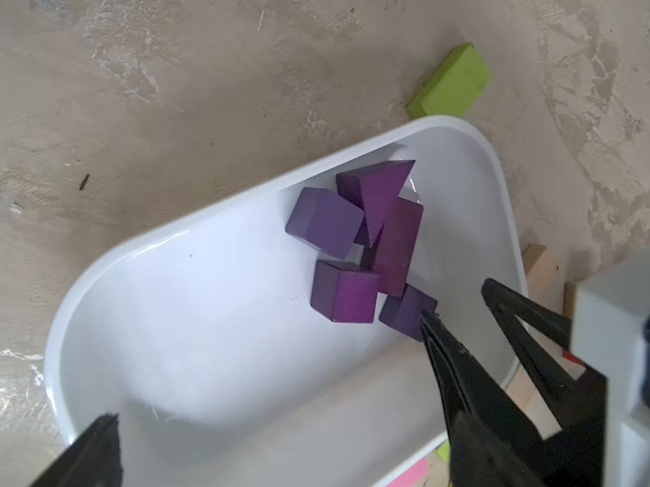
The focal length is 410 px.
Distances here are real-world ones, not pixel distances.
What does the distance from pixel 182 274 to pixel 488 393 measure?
0.160m

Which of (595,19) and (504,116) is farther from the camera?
(595,19)

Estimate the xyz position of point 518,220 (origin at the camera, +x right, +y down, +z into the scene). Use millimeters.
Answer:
(149, -19, 338)

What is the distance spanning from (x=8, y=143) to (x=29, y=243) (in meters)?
0.046

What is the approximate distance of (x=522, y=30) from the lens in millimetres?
309

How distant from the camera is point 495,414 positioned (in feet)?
0.621

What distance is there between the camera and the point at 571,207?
362 millimetres

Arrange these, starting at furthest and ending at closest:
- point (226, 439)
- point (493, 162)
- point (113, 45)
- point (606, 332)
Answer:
point (226, 439) → point (493, 162) → point (113, 45) → point (606, 332)

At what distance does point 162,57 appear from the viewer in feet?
0.667

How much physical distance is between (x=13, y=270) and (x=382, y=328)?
0.717 ft

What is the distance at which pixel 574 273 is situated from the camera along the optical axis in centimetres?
37.7

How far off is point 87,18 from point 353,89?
0.501 ft

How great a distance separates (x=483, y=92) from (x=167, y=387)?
0.279 meters

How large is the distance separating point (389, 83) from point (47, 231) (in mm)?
215

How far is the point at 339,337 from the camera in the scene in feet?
0.911

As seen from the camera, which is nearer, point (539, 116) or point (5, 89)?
point (5, 89)

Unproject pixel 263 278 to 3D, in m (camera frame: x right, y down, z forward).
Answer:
(-0.038, 0.018, 0.247)

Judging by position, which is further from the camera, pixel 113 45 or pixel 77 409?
pixel 113 45

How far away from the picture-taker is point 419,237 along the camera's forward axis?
0.296 meters

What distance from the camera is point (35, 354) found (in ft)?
0.658

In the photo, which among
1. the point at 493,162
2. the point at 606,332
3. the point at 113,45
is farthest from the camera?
the point at 493,162

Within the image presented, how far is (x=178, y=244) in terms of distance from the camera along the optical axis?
0.719 ft

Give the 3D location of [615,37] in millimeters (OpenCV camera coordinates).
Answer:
(242, -164, 355)
